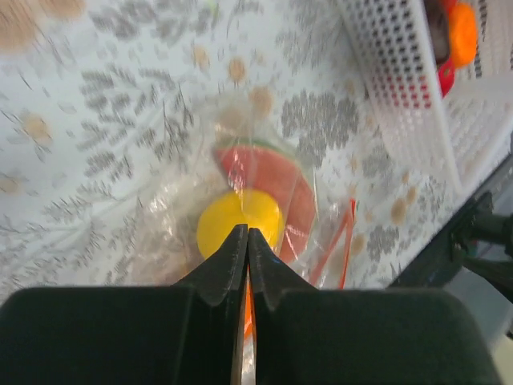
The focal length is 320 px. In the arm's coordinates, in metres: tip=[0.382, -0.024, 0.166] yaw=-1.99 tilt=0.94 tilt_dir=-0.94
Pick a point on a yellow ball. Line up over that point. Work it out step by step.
Yellow ball: at (253, 208)
Spot straight below the gripper: (154, 202)
Error right in the picture: about 0.069 m
Error up in the picture: about -0.004 m
Picture right, in the arm's axes = (cos(yaw), sin(yaw)) = (cos(-1.99), sin(-1.99)) = (-0.407, -0.913)
Picture up, in the arm's axes = (-sin(yaw), cos(yaw)) = (0.913, -0.407)
Move = error right * picture right + error up * picture up = 0.069 * (-0.407, -0.913) + (-0.004) * (0.913, -0.407) = (-0.032, -0.061) m
New position = tip + move = (0.382, -0.024) + (-0.032, -0.061) = (0.350, -0.085) m
Distance to move = sqrt((-0.032)^2 + (-0.061)^2) = 0.069 m
Lined up already (within 0.02 m)? 0.069 >= 0.02, so no
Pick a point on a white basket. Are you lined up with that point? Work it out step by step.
White basket: at (442, 151)
Spot straight below the gripper: (154, 202)
Error right in the picture: about 0.289 m
Error up in the picture: about 0.048 m
Picture right, in the arm's axes = (cos(yaw), sin(yaw)) = (cos(-1.99), sin(-1.99)) = (-0.407, -0.913)
Picture up, in the arm's axes = (-sin(yaw), cos(yaw)) = (0.913, -0.407)
Move = error right * picture right + error up * picture up = 0.289 * (-0.407, -0.913) + 0.048 * (0.913, -0.407) = (-0.074, -0.283) m
New position = tip + move = (0.382, -0.024) + (-0.074, -0.283) = (0.308, -0.307) m
Distance to move = sqrt((-0.074)^2 + (-0.283)^2) = 0.293 m
Lined up (within 0.02 m)? 0.293 >= 0.02, so no
